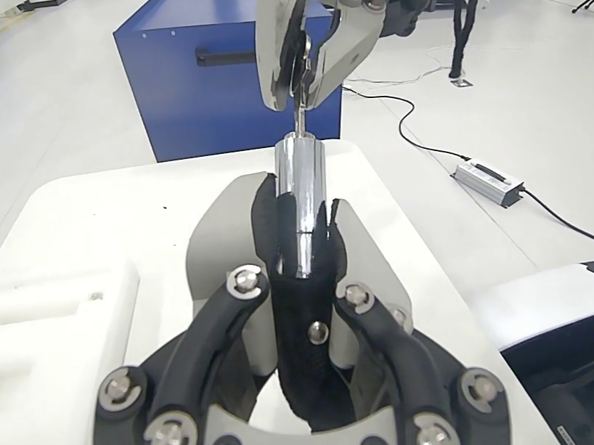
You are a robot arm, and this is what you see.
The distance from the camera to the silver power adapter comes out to 55.2 inches.
